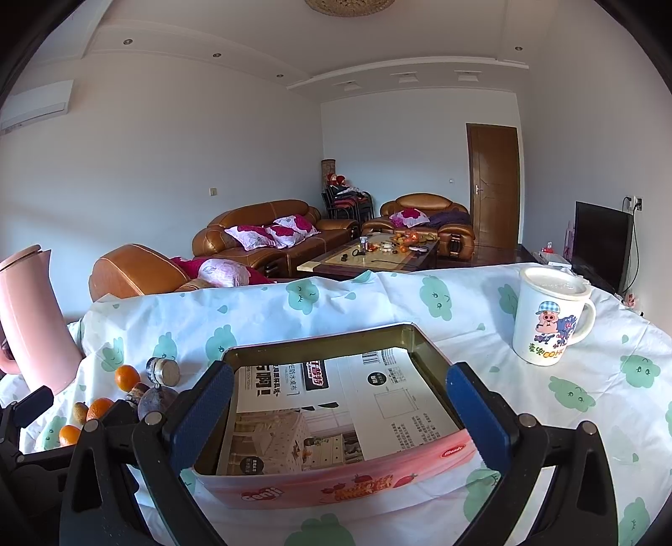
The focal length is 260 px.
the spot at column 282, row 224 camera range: 2.9 meters
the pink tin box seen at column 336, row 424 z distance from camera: 0.2 meters
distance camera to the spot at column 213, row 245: 2.3 meters
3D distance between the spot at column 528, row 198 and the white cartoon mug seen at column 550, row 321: 4.3 meters
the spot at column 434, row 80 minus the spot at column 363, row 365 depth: 2.6 meters
